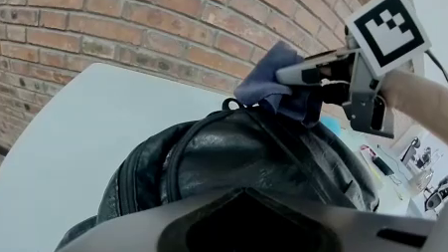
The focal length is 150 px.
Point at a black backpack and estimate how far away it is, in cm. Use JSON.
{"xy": [239, 147], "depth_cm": 15.5}
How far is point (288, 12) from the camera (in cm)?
38.1
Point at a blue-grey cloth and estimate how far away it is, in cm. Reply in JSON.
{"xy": [299, 104], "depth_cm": 21.3}
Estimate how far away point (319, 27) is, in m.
0.431
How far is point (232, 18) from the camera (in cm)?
36.0
